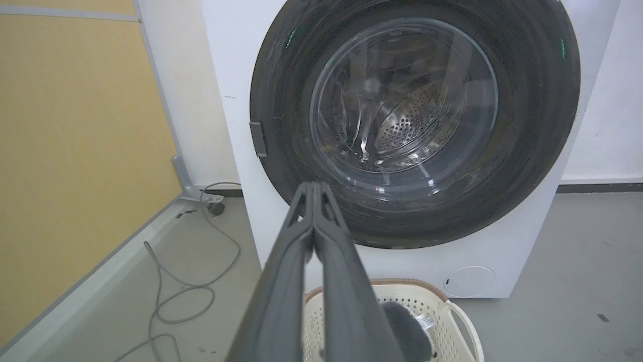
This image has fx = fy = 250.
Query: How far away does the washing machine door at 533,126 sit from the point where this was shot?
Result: 35.5 cm
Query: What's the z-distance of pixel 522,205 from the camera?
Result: 46.3 cm
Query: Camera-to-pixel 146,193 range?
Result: 93.2 cm
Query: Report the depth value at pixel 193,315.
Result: 66.0 cm
